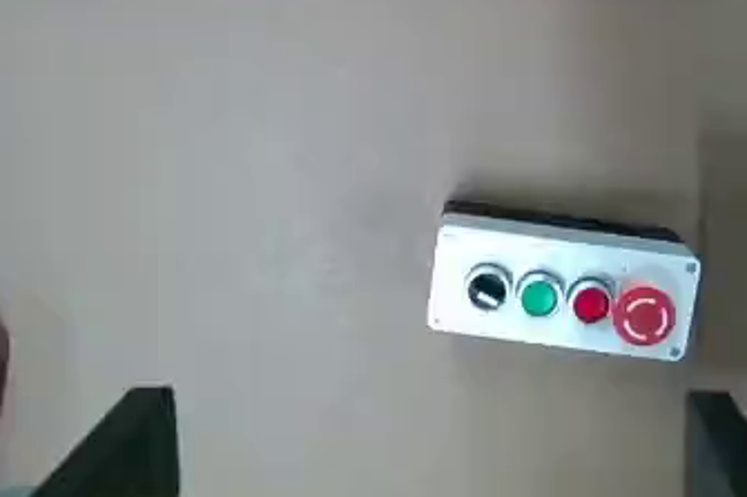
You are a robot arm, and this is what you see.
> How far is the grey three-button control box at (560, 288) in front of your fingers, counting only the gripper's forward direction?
388 millimeters
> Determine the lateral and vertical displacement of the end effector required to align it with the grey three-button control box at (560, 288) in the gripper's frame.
right by 51 millimeters and down by 104 millimeters
